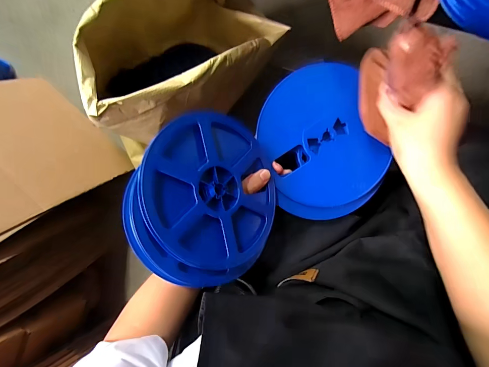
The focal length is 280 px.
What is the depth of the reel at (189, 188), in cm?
34.2
